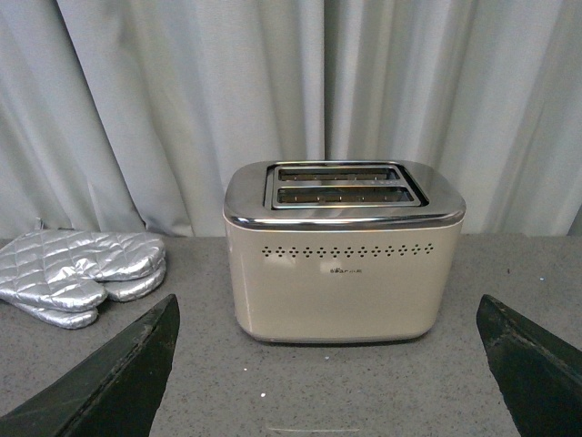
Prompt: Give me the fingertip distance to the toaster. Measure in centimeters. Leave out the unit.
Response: 24.9

